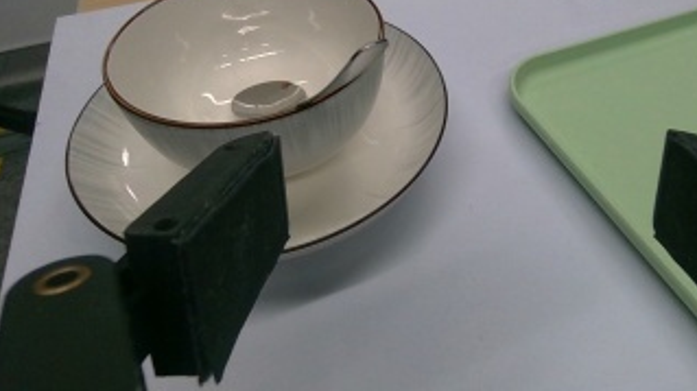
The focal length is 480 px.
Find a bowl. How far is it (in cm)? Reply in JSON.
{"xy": [256, 27], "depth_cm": 24.0}
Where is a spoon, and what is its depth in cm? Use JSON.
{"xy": [276, 97], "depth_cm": 23.7}
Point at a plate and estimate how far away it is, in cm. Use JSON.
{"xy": [121, 173], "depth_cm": 21.5}
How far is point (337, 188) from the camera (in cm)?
22.5
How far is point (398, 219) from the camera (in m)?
0.220
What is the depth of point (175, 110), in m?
0.213
